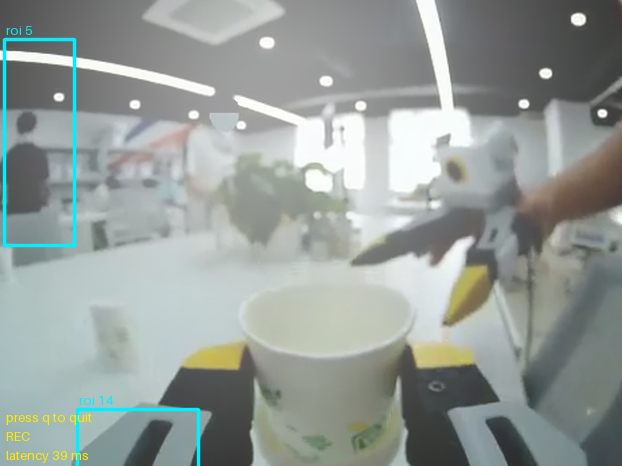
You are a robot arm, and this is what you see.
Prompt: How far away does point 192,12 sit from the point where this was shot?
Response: About 1.72 m

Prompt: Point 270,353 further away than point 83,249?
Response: No

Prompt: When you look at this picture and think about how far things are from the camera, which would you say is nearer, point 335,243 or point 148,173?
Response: Point 335,243

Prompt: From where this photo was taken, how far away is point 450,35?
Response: About 2.57 m

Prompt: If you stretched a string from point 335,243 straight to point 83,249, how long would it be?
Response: About 2.50 m

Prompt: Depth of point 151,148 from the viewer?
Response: About 4.90 m

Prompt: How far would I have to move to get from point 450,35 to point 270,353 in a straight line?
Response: About 3.88 m

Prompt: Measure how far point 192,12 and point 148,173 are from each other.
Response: About 3.84 m

